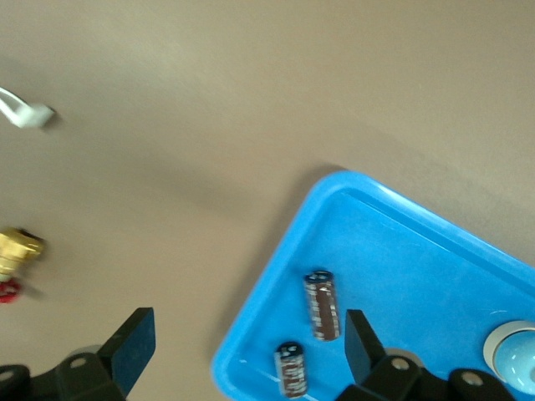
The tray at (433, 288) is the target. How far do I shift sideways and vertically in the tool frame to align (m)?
You'd move 0.171 m right and 0.034 m down.
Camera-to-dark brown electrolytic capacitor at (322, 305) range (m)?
Maybe 0.299 m.
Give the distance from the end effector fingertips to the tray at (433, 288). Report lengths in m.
My estimate: 0.230 m.
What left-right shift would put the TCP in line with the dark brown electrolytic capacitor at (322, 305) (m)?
It's 0.058 m right.
